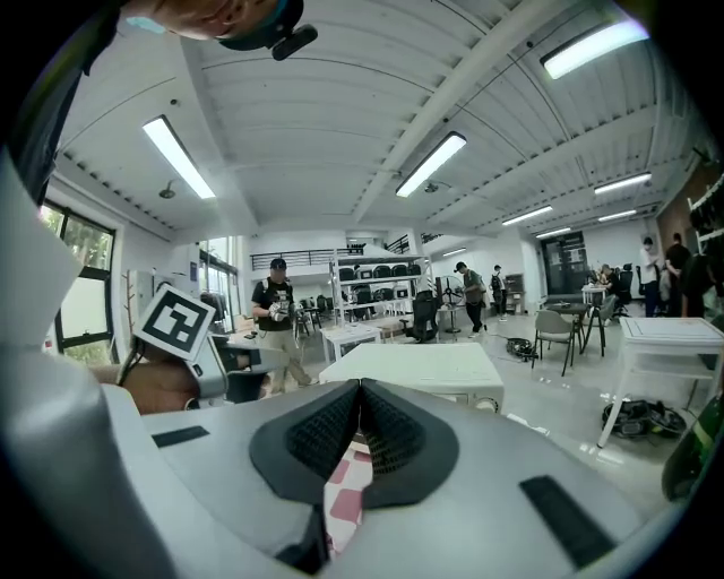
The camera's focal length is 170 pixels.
<question>What's the camera depth reading for the surface at [422, 202]?
A. 0.69 m B. 3.18 m C. 0.32 m D. 1.48 m</question>
<answer>B</answer>
<question>Give me the range from the camera to the surface at [265, 214].
A. 2.78 m B. 1.86 m</question>
<answer>A</answer>
<question>distance camera the surface at [431, 310]
A. 2.59 m B. 3.68 m</question>
<answer>A</answer>
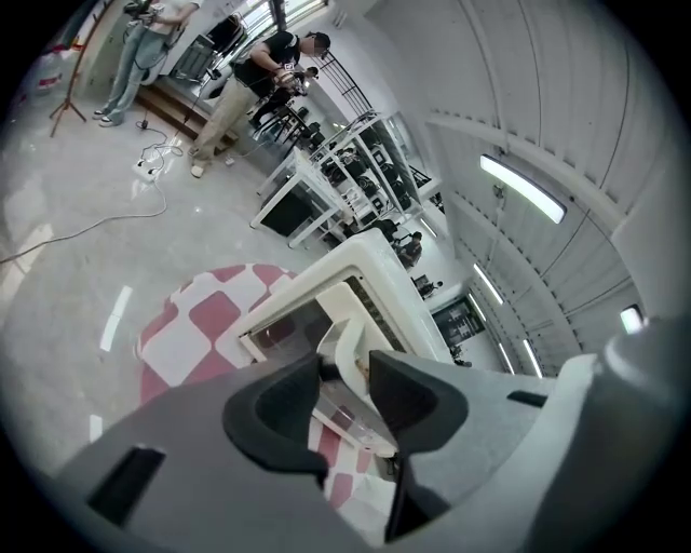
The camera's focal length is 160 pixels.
<question>What's the camera depth reading for the surface at [447, 160]?
A. 1.56 m B. 2.64 m C. 0.55 m D. 0.93 m</question>
<answer>B</answer>
<question>Give me the range from the camera to the surface at [203, 346].
A. 0.09 m B. 0.19 m</question>
<answer>B</answer>
<question>distance camera the surface at [474, 176]
A. 1.16 m B. 0.61 m C. 2.22 m</question>
<answer>C</answer>
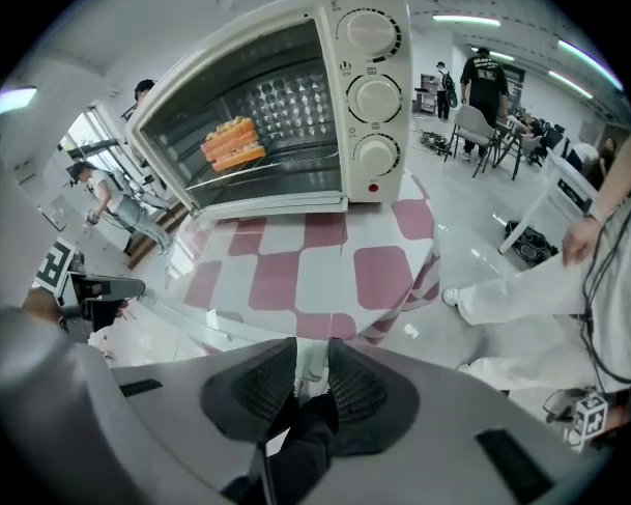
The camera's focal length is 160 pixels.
<question>What's the camera depth reading for the surface at [450, 188]?
A. 1.30 m B. 0.63 m</question>
<answer>A</answer>
<question>Give me the range from the camera to the surface at [355, 173].
A. 0.09 m B. 0.18 m</question>
<answer>B</answer>
<question>distance camera the surface at [238, 246]
A. 0.14 m B. 0.25 m C. 0.45 m</question>
<answer>B</answer>
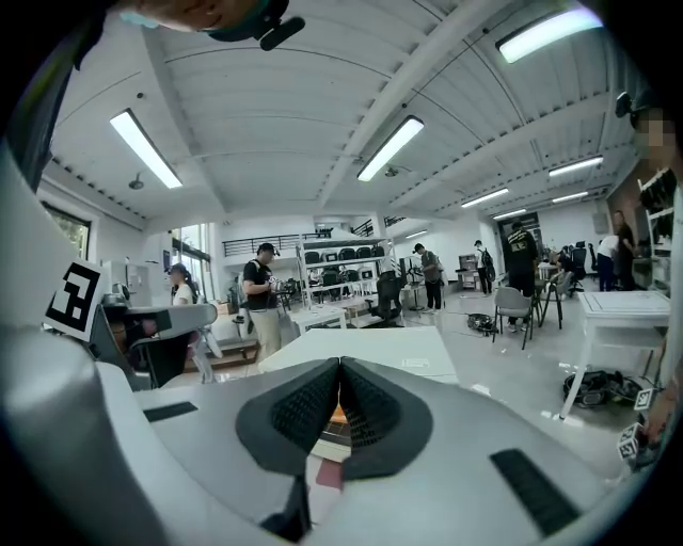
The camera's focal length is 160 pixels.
<question>What's the camera depth reading for the surface at [431, 142]?
A. 0.37 m B. 1.77 m C. 3.88 m D. 0.81 m</question>
<answer>B</answer>
<question>Give me the range from the camera to the surface at [222, 188].
A. 7.71 m B. 1.09 m C. 4.02 m D. 2.09 m</question>
<answer>D</answer>
<question>distance camera the surface at [221, 209]
A. 2.42 m B. 1.37 m C. 4.24 m</question>
<answer>A</answer>
